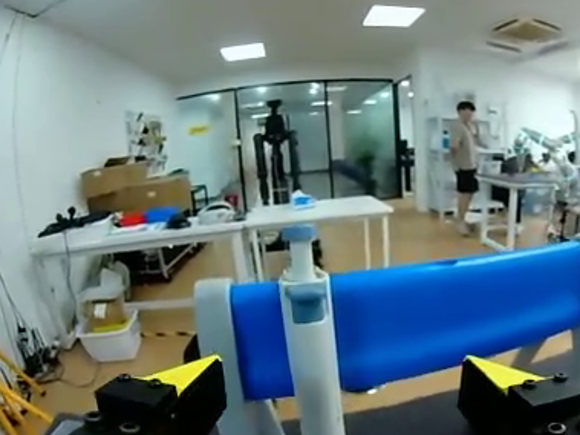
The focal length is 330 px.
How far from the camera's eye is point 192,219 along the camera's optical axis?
1.855 metres

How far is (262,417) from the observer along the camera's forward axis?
24.8 cm

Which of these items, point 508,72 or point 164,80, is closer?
point 508,72

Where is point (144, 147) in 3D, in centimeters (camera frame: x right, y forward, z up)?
(-206.4, 419.2, 99.1)

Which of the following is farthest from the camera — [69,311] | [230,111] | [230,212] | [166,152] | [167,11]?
[230,111]

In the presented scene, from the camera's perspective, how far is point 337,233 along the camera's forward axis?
157.85 inches

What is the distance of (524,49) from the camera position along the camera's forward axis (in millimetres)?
3263

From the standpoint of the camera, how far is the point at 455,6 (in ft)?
8.553

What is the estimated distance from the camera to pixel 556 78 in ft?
12.598

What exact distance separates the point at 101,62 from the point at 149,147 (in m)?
1.572

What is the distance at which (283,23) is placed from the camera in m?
3.395

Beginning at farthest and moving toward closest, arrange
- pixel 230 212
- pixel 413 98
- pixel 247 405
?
pixel 413 98, pixel 230 212, pixel 247 405

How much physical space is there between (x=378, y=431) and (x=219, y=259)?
332.5cm

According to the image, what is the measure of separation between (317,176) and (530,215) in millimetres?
3680

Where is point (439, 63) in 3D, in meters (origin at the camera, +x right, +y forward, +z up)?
(2.079, 3.999, 2.303)

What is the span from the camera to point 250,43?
400.6cm

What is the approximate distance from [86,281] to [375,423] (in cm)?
297.6

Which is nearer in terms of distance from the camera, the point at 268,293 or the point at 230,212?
the point at 268,293

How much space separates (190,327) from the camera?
2122 mm

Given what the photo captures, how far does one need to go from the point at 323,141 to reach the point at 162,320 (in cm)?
438.7

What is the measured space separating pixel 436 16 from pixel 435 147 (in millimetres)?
1928

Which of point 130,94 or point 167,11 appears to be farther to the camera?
point 130,94

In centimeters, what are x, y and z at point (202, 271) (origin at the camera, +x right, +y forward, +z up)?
(-89.6, 319.9, -53.5)
